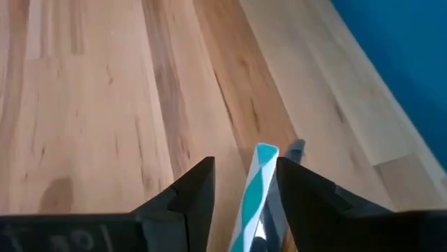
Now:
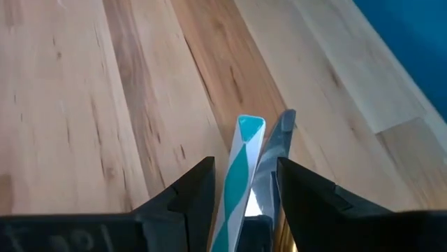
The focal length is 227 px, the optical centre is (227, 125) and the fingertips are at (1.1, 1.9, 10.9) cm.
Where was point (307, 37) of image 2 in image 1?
[318, 76]
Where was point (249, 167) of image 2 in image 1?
[263, 188]
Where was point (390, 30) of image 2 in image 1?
[390, 73]
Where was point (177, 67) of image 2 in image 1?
[207, 97]
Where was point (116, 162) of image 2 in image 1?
[153, 173]
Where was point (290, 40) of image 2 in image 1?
[303, 78]
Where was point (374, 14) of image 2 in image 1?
[376, 57]
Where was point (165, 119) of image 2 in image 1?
[194, 140]
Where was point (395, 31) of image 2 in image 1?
[394, 74]
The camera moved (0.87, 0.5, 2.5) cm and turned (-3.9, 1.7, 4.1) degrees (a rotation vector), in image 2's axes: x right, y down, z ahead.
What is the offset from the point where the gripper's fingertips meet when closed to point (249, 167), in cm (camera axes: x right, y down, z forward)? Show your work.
Same point in image 1: (263, 188)
Lens distortion: small
Corrected for the turn = (263, 188) rotated by (3.9, -1.7, -4.1) degrees = (259, 169)
Disparity in x = 259 − 249 = 10 px
Pixels from centre = 259 − 227 = 32 px
Depth = (focal length × move right − pixels from centre × move ahead) ÷ disparity = (227 × 0.87 − 32 × 2.5) ÷ 10 = (197.49 − 80) ÷ 10 = 117.49 ÷ 10 = 11.7 cm
Right of the camera = (x − centre x) × depth ÷ focal length = (249 − 227) × 11.7 ÷ 227 = 1.1 cm
Down from the camera = (y − centre y) × depth ÷ focal length = (167 − 125) × 11.7 ÷ 227 = 2.2 cm
Offset = (right, down, depth) − fingertips = (1.1, 2.2, 11.7) − (1.1, 1.9, 10.9) = (0.0, 0.3, 0.8) cm
Is that point where the fingertips would close? maybe
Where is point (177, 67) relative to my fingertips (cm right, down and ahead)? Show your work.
Same point in image 1: (207, 97)
Lens distortion: small
Corrected for the turn = (207, 97) rotated by (3.9, -1.7, -4.1) degrees = (197, 83)
Disparity in x = 197 − 177 = 20 px
Pixels from centre = 197 − 227 = -30 px
Depth = (focal length × move right − pixels from centre × move ahead) ÷ disparity = (227 × 0.87 − (-30) × 2.5) ÷ 20 = (197.49 − (-75)) ÷ 20 = 272.49 ÷ 20 = 13.6 cm
Right of the camera = (x − centre x) × depth ÷ focal length = (177 − 227) × 13.6 ÷ 227 = -3.0 cm
Down from the camera = (y − centre y) × depth ÷ focal length = (67 − 125) × 13.6 ÷ 227 = -3.5 cm
Offset = (right, down, depth) − fingertips = (-3.0, -3.5, 13.6) − (1.1, 1.9, 10.9) = (-4.1, -5.4, 2.7) cm
Is that point where the fingertips would close? no
